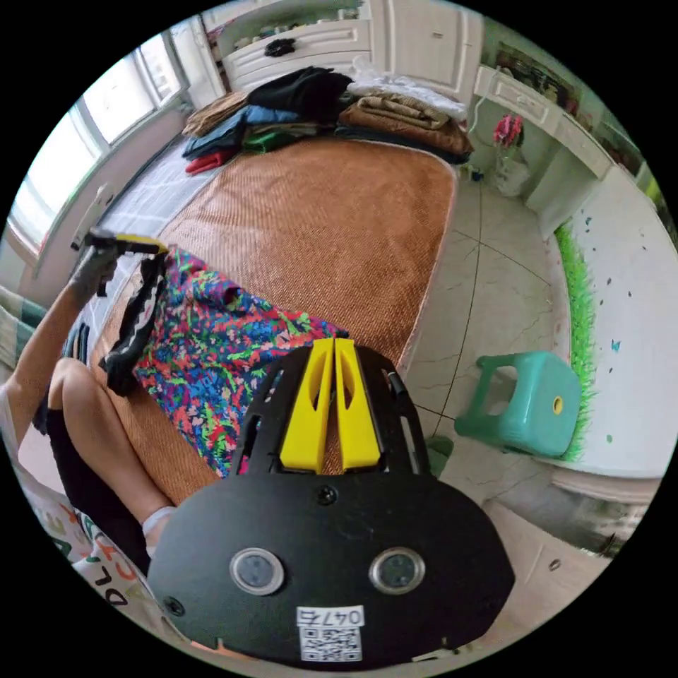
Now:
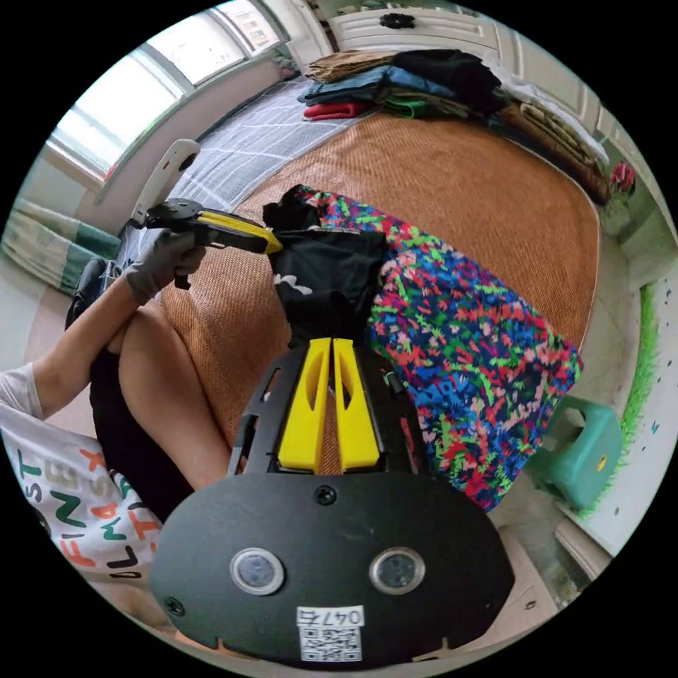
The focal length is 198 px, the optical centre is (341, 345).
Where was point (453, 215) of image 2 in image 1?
[268, 234]
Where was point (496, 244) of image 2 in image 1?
[302, 244]
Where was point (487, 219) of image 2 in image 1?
[299, 225]
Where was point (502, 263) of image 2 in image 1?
[305, 258]
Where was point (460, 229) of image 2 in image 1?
[270, 245]
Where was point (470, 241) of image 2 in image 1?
[277, 251]
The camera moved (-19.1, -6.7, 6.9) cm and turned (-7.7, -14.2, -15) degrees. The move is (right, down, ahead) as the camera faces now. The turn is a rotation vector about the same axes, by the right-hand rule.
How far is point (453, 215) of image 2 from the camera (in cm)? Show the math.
Same point in image 1: (268, 234)
Lens distortion: too large to triangulate
Depth ≈ 27.1 cm
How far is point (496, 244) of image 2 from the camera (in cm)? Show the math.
Same point in image 1: (302, 244)
Lens distortion: too large to triangulate
Depth ≈ 24.3 cm
